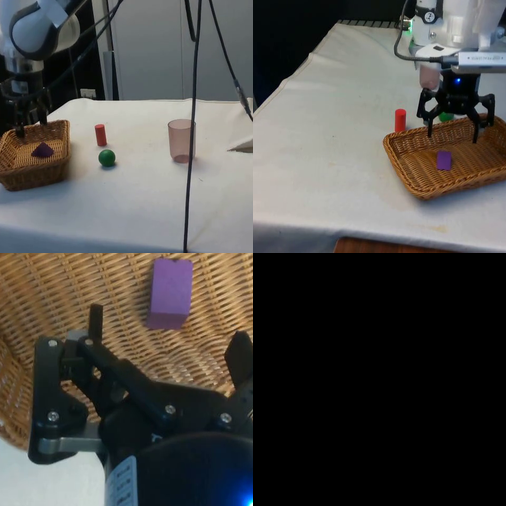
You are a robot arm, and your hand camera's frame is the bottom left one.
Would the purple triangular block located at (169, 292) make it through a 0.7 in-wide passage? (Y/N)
N.
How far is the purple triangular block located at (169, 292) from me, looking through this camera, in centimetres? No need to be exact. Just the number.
29
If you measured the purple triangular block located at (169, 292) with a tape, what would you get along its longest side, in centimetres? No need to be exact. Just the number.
6
